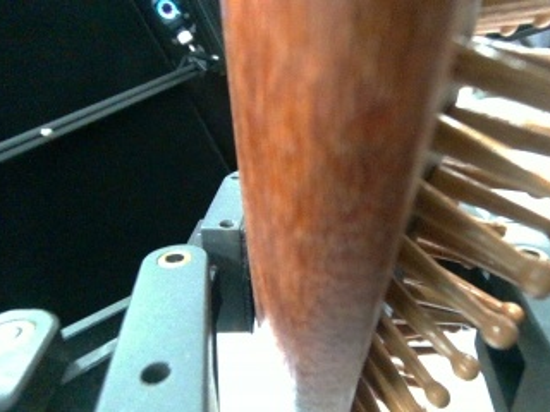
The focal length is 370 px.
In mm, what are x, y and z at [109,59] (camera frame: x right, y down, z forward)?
(-464, -415, 1086)

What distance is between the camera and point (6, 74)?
97.4 cm

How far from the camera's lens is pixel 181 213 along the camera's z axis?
1258mm

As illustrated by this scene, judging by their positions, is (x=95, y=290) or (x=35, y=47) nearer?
(x=35, y=47)

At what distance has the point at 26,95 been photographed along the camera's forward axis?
100.1 cm

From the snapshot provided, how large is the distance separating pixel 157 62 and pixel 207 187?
1.364 feet

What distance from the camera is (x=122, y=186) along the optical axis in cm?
115.9

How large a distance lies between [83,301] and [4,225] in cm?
29.6

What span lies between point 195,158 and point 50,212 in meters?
0.435

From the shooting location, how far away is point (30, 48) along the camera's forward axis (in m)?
0.992

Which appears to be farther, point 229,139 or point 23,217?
point 229,139

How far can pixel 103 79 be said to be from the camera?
3.566ft

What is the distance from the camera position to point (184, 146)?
1.237m

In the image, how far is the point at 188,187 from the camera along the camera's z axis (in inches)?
49.53

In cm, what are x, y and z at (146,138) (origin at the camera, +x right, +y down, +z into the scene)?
(-38.7, -20.8, 117.2)

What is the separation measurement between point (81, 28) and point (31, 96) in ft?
0.745

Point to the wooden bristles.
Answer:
[501, 210]
